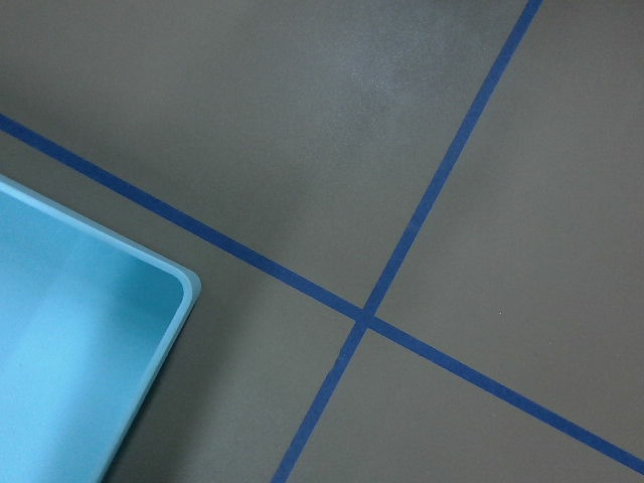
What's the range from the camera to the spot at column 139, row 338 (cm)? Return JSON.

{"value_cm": 33.3}

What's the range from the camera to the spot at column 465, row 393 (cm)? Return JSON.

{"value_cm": 35.7}

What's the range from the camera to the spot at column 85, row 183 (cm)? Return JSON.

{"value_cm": 33.5}

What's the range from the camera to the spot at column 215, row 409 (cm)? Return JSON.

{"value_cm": 34.0}

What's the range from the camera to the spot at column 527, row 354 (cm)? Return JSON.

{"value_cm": 36.2}

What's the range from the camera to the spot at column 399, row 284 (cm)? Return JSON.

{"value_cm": 35.5}

